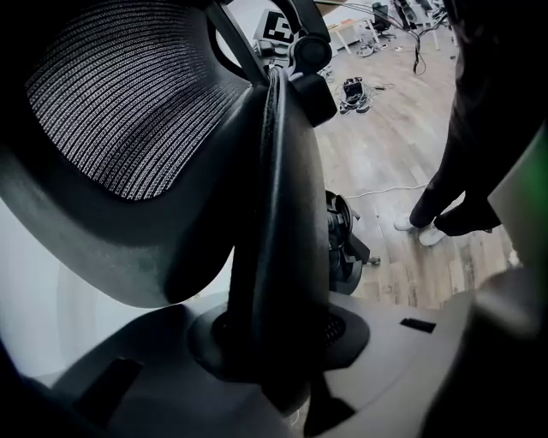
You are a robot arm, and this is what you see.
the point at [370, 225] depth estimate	100.2 cm
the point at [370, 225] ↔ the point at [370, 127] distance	130.1 cm
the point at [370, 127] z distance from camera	123.2 cm
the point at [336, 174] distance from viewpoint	138.5 cm
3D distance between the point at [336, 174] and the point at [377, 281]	117.5 cm
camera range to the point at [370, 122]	124.3 cm
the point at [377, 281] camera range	83.4 cm
